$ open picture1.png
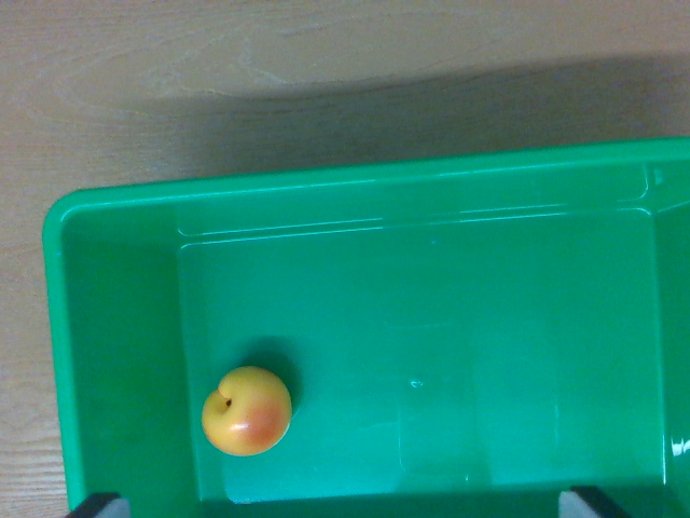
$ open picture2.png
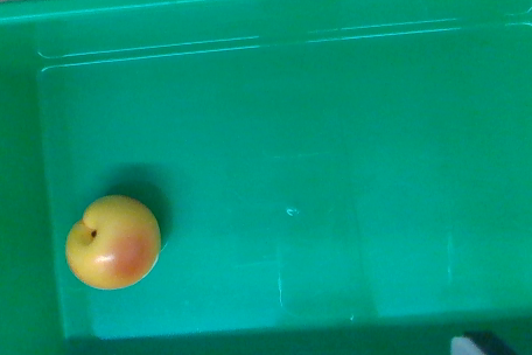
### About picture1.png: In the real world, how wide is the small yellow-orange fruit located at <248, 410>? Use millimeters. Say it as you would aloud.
fifty-six millimetres

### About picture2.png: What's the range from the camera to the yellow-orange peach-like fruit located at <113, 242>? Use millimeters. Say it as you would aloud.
four hundred fifty millimetres

